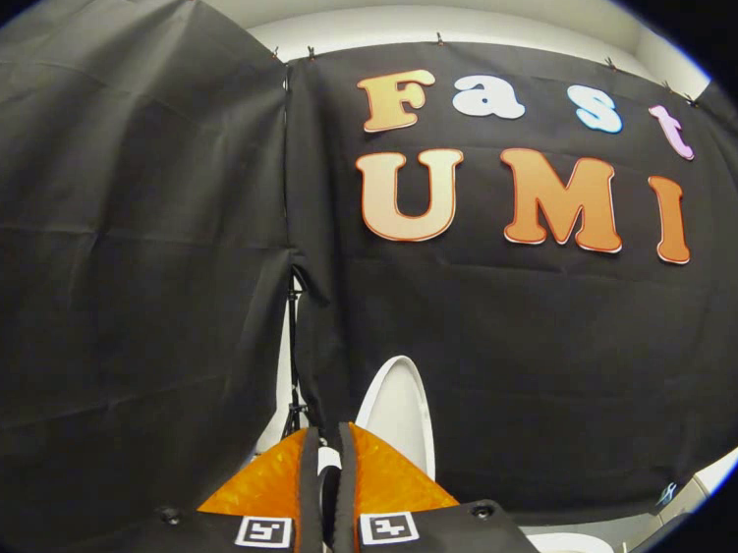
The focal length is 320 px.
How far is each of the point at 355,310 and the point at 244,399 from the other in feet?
1.681

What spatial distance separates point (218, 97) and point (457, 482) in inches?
69.00

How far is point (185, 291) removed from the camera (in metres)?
0.697

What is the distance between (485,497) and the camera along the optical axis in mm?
899

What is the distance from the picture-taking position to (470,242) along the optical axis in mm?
943

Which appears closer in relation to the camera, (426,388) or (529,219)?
(529,219)

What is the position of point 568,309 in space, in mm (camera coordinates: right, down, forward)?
(605, 99, 833)

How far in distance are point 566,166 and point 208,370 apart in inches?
50.17

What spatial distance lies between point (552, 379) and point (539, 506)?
2.169 feet

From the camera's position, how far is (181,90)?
2.119 feet

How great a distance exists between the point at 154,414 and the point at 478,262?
0.991 m

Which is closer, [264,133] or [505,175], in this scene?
[505,175]

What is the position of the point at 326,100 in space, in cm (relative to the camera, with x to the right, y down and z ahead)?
(-14.9, -86.1, 117.0)

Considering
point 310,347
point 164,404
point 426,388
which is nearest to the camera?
point 164,404

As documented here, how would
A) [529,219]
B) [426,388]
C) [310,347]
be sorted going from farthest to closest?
[310,347] > [426,388] > [529,219]

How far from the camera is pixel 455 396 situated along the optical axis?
0.962 m

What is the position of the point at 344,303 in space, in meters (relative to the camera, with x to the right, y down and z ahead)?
(-0.088, 0.109, 1.159)

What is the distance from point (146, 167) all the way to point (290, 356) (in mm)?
877

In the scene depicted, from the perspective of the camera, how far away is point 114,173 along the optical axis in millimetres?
494

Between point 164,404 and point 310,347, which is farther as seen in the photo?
point 310,347

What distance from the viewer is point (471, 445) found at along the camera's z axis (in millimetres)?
931

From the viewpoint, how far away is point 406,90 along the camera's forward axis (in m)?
1.050

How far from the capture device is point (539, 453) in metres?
0.835
